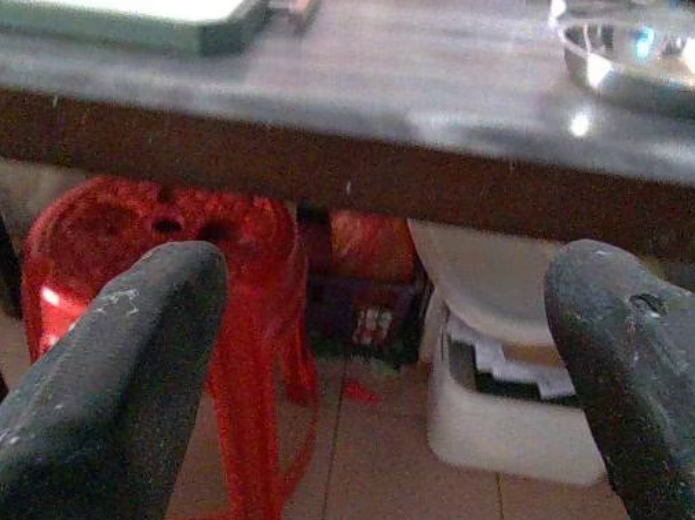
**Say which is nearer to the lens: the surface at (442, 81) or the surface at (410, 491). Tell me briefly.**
Pretty sure it's the surface at (442, 81).

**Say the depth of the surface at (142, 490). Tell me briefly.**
Maybe 67 millimetres.

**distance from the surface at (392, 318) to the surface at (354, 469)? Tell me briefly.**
268 millimetres

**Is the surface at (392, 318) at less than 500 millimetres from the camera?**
Nope

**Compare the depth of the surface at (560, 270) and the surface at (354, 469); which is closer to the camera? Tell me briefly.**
The surface at (560, 270), by the look of it.

